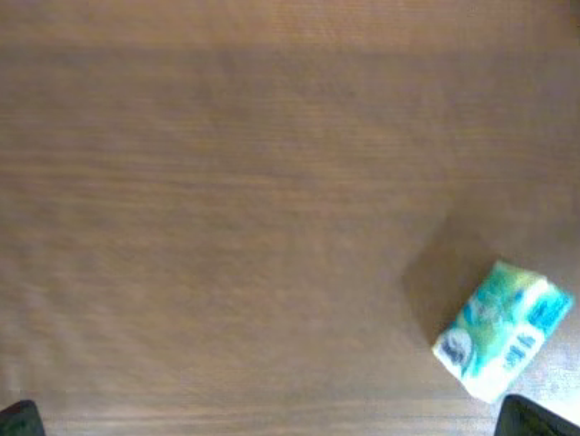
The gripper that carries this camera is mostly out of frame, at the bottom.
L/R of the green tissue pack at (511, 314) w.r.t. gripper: right
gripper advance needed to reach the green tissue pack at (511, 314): 0.152 m
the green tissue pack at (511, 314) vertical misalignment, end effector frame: down 0.072 m
